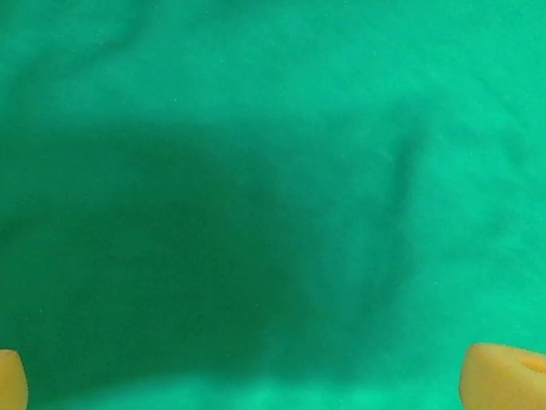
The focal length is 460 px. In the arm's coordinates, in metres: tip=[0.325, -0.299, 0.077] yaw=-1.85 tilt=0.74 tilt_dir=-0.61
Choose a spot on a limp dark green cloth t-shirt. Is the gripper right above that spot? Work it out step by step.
Limp dark green cloth t-shirt: pixel (236, 168)
Spot straight below the gripper: (193, 350)
Error right in the picture ≈ 0.014 m
Error up in the picture ≈ 0.059 m
Picture right, in the arm's axes = (cos(yaw), sin(yaw)) = (cos(-1.85), sin(-1.85)) = (-0.276, -0.961)
Picture up, in the arm's axes = (-sin(yaw), cos(yaw)) = (0.961, -0.276)
Move = error right × picture right + error up × picture up = 0.014 × (-0.276, -0.961) + 0.059 × (0.961, -0.276) = (0.053, -0.030) m
New position = tip + move = (0.325, -0.299) + (0.053, -0.030) = (0.378, -0.329) m
Distance to move = √(0.053² + (-0.030)²) = 0.061 m
Lined up (within 0.02 m)? 0.061 ≥ 0.02, so no
